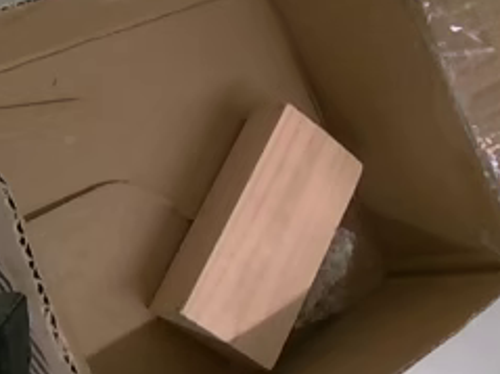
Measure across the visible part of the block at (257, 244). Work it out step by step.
True span ≈ 12.7 cm
Edge pixels: (209, 342), (317, 127)
Span in pixels = √((317 - 209)² + (342 - 127)²) = 241 px
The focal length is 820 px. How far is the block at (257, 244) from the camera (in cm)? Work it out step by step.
Distance from the camera = focal length · true span / span in pixels = 820 · 12.7 / 241 = 43.2 cm
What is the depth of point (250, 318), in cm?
40.6
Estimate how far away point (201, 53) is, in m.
0.457
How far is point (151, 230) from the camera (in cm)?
42.5
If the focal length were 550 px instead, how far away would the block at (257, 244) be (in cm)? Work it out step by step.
Distance from the camera = focal length · true span / span in pixels = 550 · 12.7 / 241 = 29.0 cm
